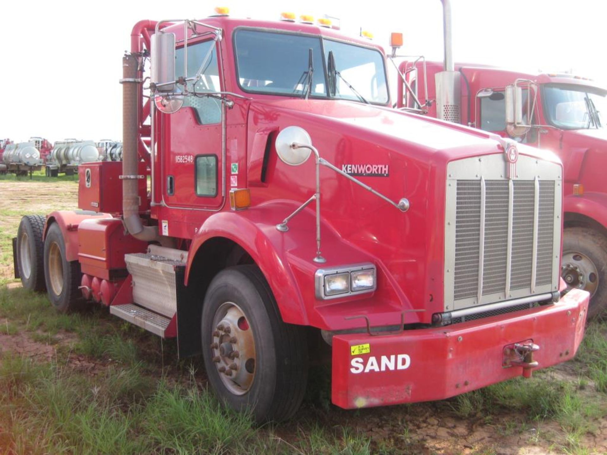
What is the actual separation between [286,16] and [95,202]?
2640 millimetres

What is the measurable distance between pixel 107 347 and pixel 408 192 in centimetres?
316

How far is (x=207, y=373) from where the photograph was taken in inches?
159

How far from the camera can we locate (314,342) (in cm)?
384

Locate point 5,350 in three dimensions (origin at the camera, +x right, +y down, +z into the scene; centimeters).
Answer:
(-253, 104, 521)

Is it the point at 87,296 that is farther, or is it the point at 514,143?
the point at 87,296

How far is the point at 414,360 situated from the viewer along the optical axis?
3111mm

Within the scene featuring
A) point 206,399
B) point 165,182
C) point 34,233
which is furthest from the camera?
point 34,233

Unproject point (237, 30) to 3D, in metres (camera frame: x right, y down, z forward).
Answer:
(-0.48, -1.44, 4.46)

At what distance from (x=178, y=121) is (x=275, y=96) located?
1001 millimetres

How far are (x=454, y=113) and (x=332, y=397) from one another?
355cm

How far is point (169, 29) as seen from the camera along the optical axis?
5.10 metres

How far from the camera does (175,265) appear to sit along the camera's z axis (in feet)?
14.7

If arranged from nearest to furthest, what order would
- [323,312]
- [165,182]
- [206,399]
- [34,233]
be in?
[323,312], [206,399], [165,182], [34,233]

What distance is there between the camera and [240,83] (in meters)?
4.34

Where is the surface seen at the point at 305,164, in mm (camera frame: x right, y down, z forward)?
(11, -389, 3801)

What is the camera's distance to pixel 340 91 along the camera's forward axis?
467 cm

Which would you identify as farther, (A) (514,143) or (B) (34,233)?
(B) (34,233)

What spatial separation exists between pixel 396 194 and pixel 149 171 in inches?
118

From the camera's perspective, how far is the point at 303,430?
3689 millimetres

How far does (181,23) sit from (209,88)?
80cm

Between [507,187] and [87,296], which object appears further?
[87,296]

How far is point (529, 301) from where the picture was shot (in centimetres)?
376
